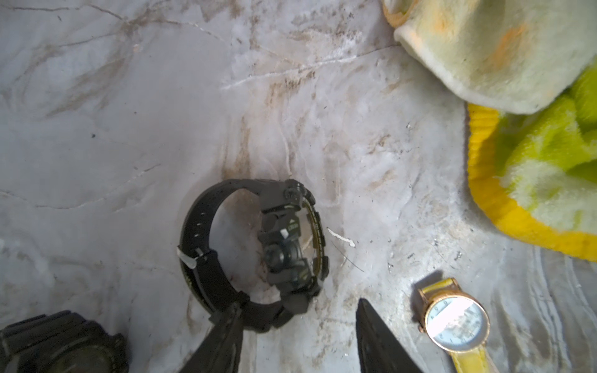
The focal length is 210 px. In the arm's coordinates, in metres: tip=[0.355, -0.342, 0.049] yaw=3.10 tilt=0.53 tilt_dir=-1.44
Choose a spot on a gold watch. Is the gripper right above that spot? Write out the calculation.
Gold watch: pixel (456, 324)
Going straight down, the gripper lands at: (295, 312)
Offset right in the image ≈ 0.083 m
Offset up in the image ≈ -0.013 m
Image right, in the arm's axes = (cos(yaw), sin(yaw)) = (cos(3.10), sin(3.10)) = (-0.999, 0.042)
Image up, in the arm's axes = (-sin(yaw), cos(yaw)) = (-0.042, -0.999)
Move = offset right * image right + offset up * image up = 0.083 * (-0.999, 0.042) + (-0.013) * (-0.042, -0.999) = (-0.082, 0.016) m
New position = tip + move = (0.355, -0.342) + (-0.082, 0.016) = (0.273, -0.326) m
Length of the move = sqrt((-0.082)^2 + 0.016^2) = 0.084 m
Lined up (within 0.02 m)? 0.084 >= 0.02, so no
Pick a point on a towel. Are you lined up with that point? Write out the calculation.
Towel: pixel (516, 64)
Going straight down, the gripper lands at: (295, 312)
Offset right in the image ≈ 0.092 m
Offset up in the image ≈ 0.099 m
Image right, in the arm's axes = (cos(yaw), sin(yaw)) = (cos(3.10), sin(3.10)) = (-0.999, 0.042)
Image up, in the arm's axes = (-sin(yaw), cos(yaw)) = (-0.042, -0.999)
Move = offset right * image right + offset up * image up = 0.092 * (-0.999, 0.042) + 0.099 * (-0.042, -0.999) = (-0.096, -0.095) m
New position = tip + move = (0.355, -0.342) + (-0.096, -0.095) = (0.259, -0.437) m
Length of the move = sqrt((-0.096)^2 + (-0.095)^2) = 0.135 m
Lined up (within 0.02 m)? 0.135 >= 0.02, so no
